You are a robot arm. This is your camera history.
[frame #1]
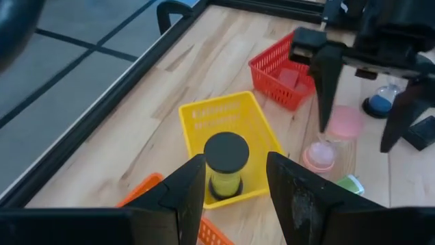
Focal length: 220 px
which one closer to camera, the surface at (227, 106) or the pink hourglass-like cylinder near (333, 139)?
the pink hourglass-like cylinder near (333, 139)
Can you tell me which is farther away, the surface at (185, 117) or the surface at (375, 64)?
the surface at (185, 117)
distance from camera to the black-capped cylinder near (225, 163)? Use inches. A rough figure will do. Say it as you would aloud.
nine inches
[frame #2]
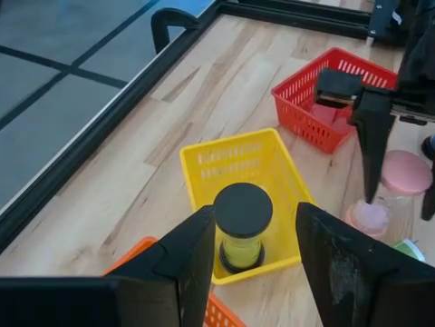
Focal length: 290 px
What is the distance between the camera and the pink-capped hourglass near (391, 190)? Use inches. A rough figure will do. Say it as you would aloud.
ten inches
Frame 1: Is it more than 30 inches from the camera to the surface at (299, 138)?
no
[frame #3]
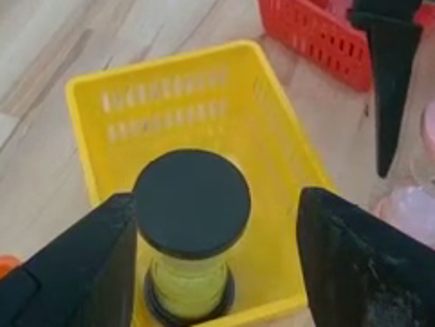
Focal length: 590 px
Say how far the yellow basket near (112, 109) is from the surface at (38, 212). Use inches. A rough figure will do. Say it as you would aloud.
three inches
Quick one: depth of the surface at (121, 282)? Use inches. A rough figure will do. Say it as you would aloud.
three inches
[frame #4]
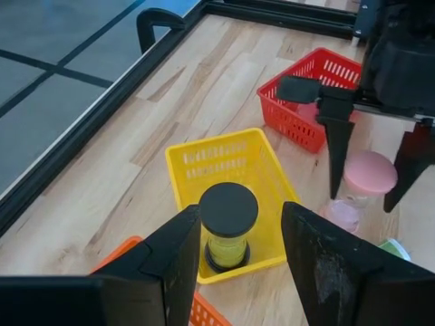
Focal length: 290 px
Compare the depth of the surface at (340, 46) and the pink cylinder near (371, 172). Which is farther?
the surface at (340, 46)
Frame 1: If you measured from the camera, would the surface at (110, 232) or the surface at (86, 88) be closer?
the surface at (110, 232)
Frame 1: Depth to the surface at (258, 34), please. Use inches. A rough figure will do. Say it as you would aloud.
twenty-one inches
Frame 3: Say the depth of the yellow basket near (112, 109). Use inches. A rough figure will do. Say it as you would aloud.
thirteen inches
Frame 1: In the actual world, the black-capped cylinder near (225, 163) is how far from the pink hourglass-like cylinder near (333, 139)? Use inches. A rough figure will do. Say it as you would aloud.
five inches
